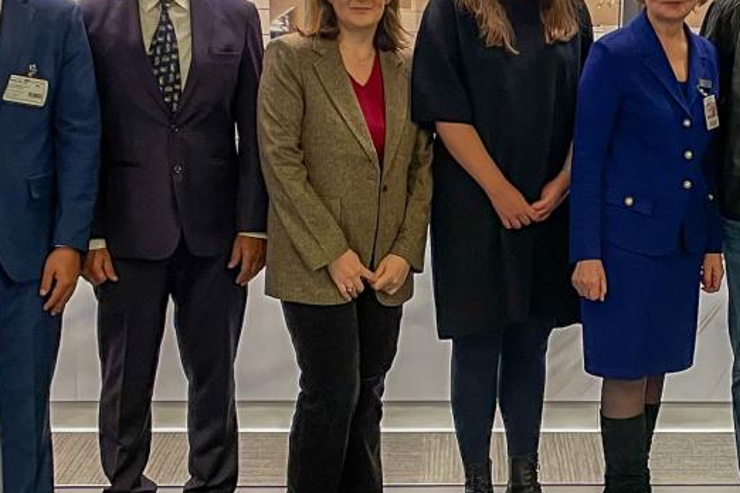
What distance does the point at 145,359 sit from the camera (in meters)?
3.02

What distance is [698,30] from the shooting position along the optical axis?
122 inches

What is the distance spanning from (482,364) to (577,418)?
2.62 ft

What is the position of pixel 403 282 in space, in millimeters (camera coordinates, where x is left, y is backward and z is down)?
(-88, -2818, 89)

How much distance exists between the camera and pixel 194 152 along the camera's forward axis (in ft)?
9.38

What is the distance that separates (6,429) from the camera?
2967mm

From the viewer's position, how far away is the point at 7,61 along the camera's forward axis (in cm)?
275

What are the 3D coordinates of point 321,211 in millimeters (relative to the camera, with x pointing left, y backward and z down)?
(114, -2742, -87)

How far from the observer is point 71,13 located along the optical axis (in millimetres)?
2809

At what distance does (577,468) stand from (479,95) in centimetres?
135

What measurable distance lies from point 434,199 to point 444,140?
17 cm

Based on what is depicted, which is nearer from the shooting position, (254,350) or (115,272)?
(115,272)

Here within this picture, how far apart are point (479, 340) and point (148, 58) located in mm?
1107

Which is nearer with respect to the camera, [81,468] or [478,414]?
[478,414]

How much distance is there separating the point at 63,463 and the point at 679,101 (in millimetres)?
2203

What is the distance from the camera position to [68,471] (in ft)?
11.9

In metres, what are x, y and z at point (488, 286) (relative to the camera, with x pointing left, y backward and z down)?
(-0.30, -2.82, 0.10)

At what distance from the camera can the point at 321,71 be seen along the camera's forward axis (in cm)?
272

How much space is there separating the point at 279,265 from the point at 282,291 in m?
0.06

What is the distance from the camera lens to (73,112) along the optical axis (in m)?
2.80

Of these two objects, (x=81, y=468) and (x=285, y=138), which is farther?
(x=81, y=468)
